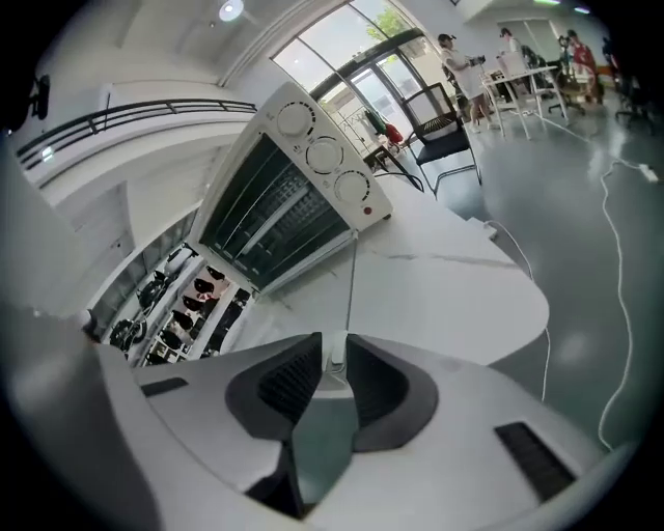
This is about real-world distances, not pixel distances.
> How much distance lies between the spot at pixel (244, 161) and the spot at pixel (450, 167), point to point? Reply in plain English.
Straight-line distance, the spot at pixel (244, 161) to the spot at pixel (450, 167): 238.3 centimetres.
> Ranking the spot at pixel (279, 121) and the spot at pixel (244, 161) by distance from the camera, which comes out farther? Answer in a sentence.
Given the spot at pixel (279, 121) and the spot at pixel (244, 161), the farther one from the lens is the spot at pixel (244, 161).
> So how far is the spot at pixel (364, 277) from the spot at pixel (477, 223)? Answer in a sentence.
The straight-line distance between the spot at pixel (364, 277) and the spot at pixel (477, 223) is 120.5 centimetres.
